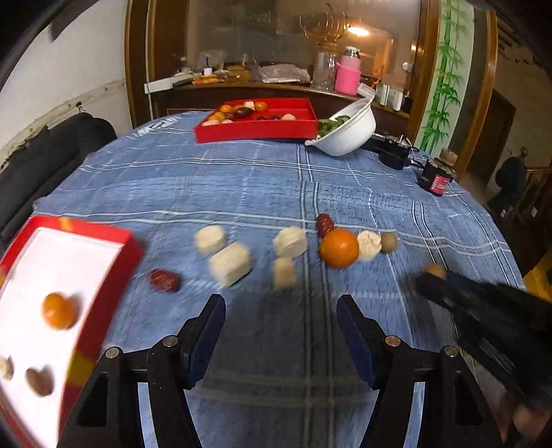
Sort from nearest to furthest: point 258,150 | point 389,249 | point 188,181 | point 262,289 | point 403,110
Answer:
point 262,289, point 389,249, point 188,181, point 258,150, point 403,110

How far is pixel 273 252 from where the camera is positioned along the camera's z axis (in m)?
0.189

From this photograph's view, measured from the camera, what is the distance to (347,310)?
9.7 cm

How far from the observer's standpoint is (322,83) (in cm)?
58.3

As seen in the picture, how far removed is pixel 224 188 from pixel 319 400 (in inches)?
9.24

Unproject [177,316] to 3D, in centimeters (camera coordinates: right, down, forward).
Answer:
(-7.4, 5.3, 13.9)

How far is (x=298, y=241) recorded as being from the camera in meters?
0.172

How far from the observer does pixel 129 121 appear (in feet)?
3.219

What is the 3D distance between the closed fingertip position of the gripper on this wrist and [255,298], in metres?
0.032

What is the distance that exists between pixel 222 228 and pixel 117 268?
10.8 cm

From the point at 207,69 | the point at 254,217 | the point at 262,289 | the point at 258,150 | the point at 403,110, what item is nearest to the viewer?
the point at 262,289

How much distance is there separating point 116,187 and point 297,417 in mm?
347

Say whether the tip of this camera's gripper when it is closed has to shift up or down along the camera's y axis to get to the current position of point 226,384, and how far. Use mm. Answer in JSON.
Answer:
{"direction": "down", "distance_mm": 54}

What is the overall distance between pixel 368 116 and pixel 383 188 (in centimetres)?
12.2

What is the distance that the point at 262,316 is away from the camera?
147mm

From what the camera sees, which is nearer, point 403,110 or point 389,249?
point 389,249

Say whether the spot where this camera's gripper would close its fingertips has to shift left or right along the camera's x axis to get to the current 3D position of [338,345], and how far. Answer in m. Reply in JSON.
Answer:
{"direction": "right", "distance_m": 0.044}

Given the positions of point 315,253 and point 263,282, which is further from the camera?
point 315,253

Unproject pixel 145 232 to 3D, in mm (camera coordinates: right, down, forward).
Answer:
(-139, -13, 193)

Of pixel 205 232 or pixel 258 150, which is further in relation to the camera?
pixel 258 150

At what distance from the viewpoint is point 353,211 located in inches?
9.52

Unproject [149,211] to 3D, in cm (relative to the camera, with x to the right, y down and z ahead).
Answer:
(-15.1, -3.9, 21.5)

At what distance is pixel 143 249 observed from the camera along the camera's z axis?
0.179 m

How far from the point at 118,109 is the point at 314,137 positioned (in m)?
1.442

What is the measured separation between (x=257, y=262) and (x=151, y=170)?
0.249m

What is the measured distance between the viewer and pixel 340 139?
0.937 ft

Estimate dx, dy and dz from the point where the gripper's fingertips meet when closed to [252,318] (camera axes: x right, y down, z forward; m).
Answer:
(-0.018, 0.018, 0.015)
